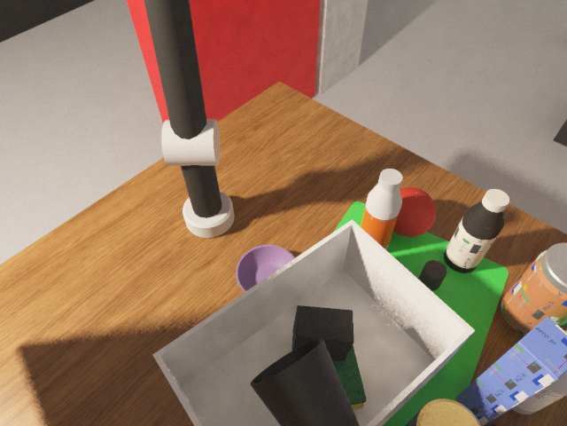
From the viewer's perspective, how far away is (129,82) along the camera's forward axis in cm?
222.4

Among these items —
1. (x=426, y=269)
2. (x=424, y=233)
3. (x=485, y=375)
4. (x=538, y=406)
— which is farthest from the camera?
(x=424, y=233)

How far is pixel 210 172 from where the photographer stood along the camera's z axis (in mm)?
618

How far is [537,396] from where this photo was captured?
484 millimetres

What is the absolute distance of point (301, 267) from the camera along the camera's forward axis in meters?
0.553

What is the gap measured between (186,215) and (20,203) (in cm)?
137.2

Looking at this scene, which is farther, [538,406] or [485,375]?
[538,406]

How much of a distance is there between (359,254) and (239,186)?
0.923ft

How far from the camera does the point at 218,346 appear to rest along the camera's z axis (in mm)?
544

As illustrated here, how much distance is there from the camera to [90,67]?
231.3 centimetres

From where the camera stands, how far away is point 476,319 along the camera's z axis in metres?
0.610

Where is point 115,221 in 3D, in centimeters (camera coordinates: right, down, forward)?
(-29.0, 1.5, 72.7)

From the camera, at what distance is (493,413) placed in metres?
0.485

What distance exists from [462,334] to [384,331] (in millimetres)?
129

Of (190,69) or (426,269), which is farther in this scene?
(426,269)

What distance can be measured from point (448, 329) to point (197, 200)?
0.397 m

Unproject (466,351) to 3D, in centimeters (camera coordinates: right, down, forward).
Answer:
(25.2, 19.1, 58.1)

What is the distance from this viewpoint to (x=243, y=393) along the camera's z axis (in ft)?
1.794

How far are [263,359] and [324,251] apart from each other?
0.169 m

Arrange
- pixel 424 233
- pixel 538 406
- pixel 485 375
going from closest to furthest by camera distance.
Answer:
pixel 485 375 < pixel 538 406 < pixel 424 233

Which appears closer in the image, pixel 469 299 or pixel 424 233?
pixel 469 299

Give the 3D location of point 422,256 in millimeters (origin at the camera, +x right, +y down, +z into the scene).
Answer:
(223, 70, 677)

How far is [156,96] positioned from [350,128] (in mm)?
885
